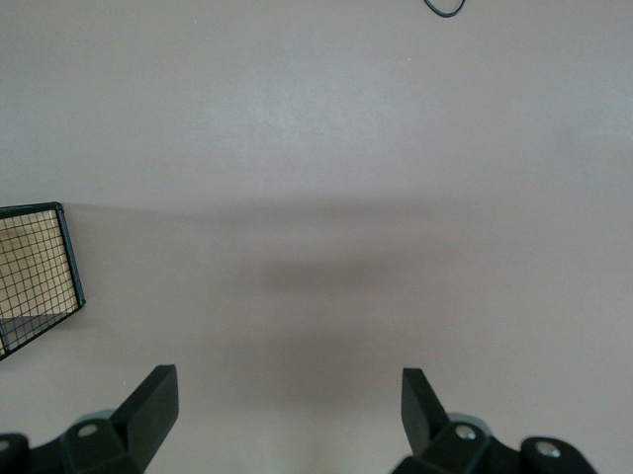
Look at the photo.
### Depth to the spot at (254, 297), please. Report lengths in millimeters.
It's roughly 571mm from the lens.

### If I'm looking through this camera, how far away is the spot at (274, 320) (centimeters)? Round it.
I'd say 58cm.

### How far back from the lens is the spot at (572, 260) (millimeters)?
Roughly 567mm.

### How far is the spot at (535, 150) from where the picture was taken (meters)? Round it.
Maybe 0.53m.

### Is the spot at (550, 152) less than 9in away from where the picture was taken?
no

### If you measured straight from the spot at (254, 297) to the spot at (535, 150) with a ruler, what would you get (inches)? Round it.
The distance is about 18in.

